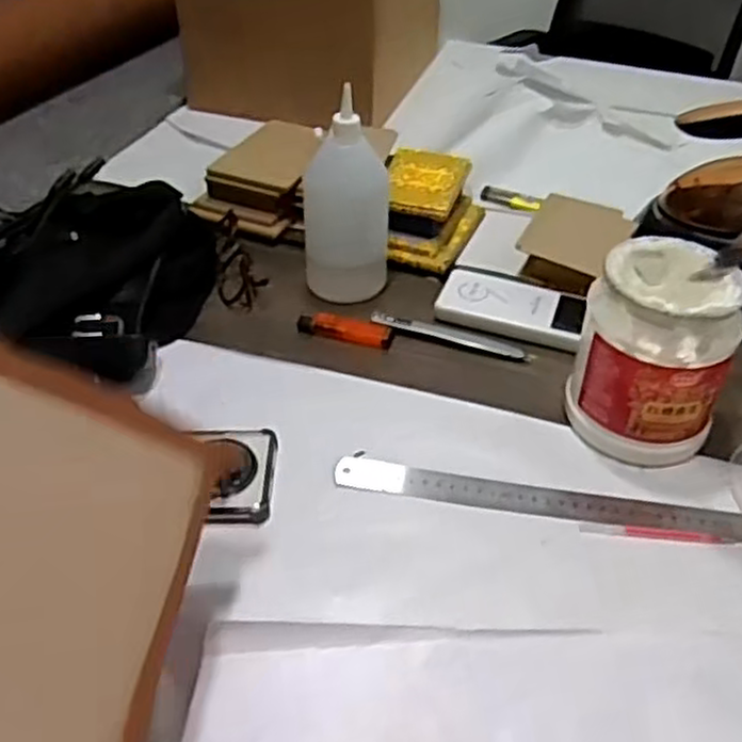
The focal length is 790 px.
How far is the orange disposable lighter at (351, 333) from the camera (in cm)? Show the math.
Opposite edges: (297, 319), (392, 338)
Physical size ~ 8.8 cm
Size in pixels = sqrt((392 - 297)**2 + (338 - 319)**2) = 97 px
Depth = focal length * physical size / size in pixels = 790 * 8.8 / 97 = 71.7 cm
